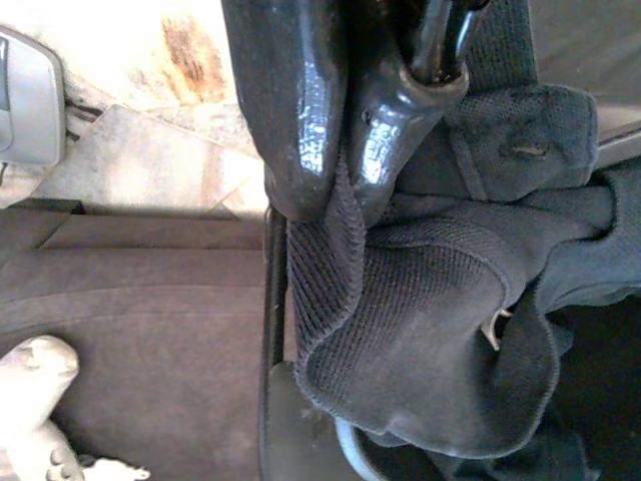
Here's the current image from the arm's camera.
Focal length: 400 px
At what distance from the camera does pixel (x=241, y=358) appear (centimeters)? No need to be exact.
Estimated at 57 cm.
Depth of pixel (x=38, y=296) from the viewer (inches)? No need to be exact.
Approximately 22 in.
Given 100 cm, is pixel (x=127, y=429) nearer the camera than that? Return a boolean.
true
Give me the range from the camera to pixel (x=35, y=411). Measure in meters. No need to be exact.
Its depth is about 0.51 m.
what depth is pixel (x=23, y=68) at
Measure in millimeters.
That's 657 mm.
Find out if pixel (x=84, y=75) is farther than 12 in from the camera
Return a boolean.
true
